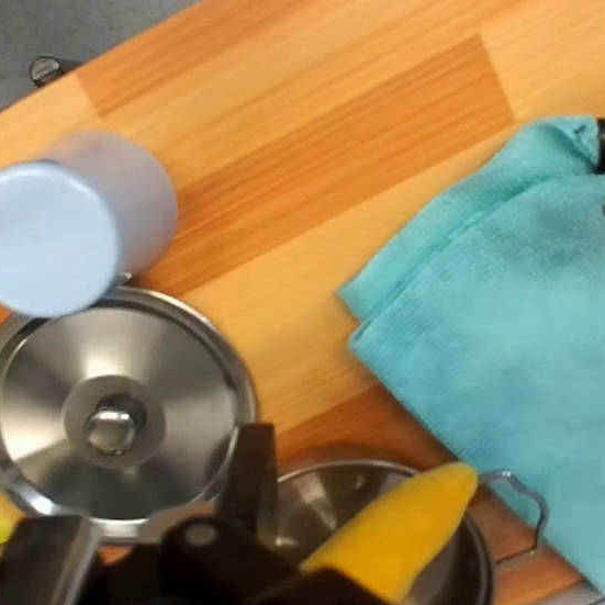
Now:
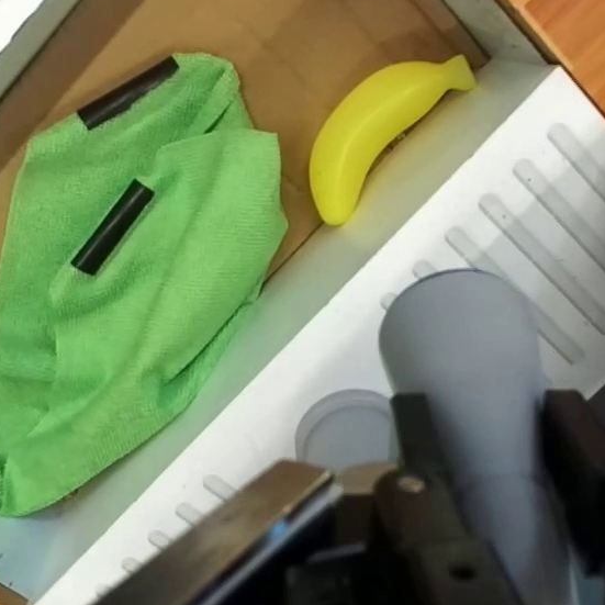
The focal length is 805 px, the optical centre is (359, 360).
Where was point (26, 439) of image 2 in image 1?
out of view
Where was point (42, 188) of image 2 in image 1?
out of view
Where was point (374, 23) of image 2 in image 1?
hidden
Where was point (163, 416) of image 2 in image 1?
out of view
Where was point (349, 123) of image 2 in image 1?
out of view
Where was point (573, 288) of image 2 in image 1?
out of view
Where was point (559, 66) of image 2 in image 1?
out of view
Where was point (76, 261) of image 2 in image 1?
out of view
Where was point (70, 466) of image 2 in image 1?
out of view
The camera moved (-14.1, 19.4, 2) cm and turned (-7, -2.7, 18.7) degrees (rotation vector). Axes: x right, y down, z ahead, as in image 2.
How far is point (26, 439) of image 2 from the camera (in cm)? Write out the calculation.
In image 1: out of view, so can't triangulate
Depth by eye ≈ 39.9 cm
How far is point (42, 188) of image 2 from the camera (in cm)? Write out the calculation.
In image 1: out of view, so can't triangulate
Depth by eye ≈ 36.3 cm
